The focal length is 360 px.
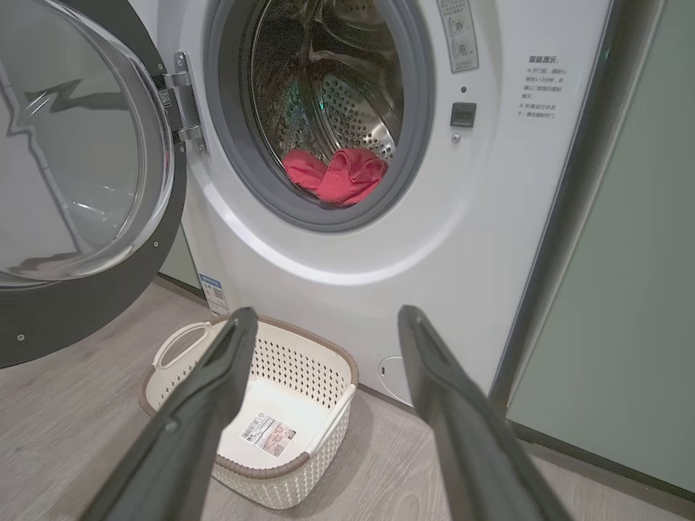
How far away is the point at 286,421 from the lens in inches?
24.41

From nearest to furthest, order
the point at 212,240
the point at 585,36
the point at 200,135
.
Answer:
the point at 585,36 < the point at 200,135 < the point at 212,240

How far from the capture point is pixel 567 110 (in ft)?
1.061

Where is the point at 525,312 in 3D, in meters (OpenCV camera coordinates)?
(0.222, 0.066, 0.452)

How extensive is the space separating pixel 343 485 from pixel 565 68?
23.23 inches

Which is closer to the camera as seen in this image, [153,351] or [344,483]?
[344,483]

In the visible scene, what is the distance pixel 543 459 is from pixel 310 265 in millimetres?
504

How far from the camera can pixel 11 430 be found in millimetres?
604

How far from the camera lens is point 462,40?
0.354m

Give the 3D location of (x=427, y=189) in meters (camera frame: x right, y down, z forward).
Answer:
(0.096, -0.084, 0.441)

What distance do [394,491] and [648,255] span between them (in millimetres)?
457

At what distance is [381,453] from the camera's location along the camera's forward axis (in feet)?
1.901

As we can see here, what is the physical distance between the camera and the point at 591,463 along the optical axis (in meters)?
0.528

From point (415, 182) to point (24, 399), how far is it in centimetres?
88.2

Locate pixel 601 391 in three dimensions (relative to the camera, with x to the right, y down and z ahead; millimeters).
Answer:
(316, 164, 441)

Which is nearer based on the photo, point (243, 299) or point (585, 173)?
point (585, 173)

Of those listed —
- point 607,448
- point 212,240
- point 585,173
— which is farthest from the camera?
point 212,240

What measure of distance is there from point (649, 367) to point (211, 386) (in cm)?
50.1

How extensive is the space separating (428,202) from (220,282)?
49.7 cm

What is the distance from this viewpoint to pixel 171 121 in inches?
21.37

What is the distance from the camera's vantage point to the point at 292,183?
0.636 m

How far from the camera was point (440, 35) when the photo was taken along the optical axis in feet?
1.192

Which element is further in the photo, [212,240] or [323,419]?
[212,240]
